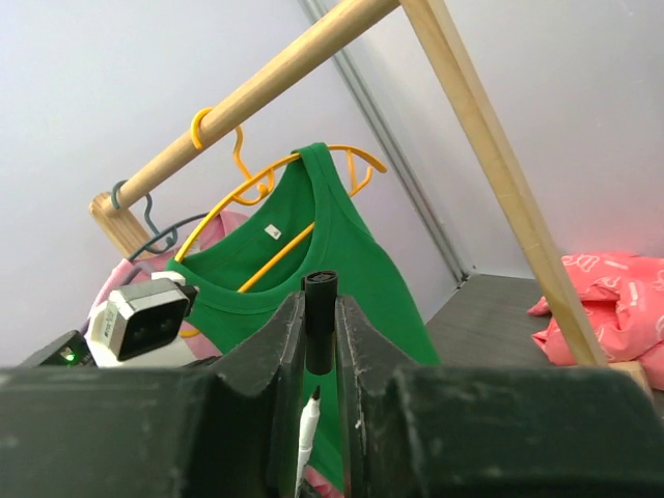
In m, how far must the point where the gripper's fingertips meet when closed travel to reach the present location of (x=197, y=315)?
0.288

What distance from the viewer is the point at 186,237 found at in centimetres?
62.2

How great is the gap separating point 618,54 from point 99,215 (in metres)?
0.726

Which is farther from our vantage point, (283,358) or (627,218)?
(627,218)

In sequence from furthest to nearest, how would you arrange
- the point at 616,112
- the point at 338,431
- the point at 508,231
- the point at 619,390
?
the point at 508,231 > the point at 616,112 > the point at 338,431 > the point at 619,390

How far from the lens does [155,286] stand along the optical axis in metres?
0.247

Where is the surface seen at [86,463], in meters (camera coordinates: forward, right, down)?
(0.029, -0.017, 0.015)

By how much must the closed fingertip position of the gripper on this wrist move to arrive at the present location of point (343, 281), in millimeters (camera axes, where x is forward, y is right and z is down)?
(361, 24, 17)

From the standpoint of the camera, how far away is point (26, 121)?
623 mm

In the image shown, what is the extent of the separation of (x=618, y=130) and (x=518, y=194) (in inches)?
14.90

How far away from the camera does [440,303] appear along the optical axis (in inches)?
40.41

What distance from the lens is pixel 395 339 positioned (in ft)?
1.822

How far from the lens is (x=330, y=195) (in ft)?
1.677

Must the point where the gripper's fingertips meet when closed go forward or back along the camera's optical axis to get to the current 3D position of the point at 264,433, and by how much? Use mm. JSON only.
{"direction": "back", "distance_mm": 95}

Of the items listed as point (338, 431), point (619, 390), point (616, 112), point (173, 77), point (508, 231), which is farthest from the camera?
point (508, 231)

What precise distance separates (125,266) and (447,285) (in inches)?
30.09

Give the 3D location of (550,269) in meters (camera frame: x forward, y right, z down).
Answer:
(0.343, 0.189, 0.013)

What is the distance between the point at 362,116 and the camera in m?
0.893

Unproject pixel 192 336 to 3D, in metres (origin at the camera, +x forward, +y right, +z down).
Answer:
(0.409, -0.135, 0.083)

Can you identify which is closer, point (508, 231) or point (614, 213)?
point (614, 213)

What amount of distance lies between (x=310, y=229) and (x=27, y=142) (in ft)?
1.588

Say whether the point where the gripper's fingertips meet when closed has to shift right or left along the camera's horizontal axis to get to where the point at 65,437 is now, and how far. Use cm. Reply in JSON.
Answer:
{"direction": "left", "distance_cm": 1.8}

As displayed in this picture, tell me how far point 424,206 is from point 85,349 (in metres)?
0.805

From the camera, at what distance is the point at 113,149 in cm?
67.8

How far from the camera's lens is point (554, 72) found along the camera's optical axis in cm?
57.8

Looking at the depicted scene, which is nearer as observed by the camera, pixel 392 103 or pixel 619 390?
pixel 619 390

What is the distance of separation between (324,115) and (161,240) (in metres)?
0.443
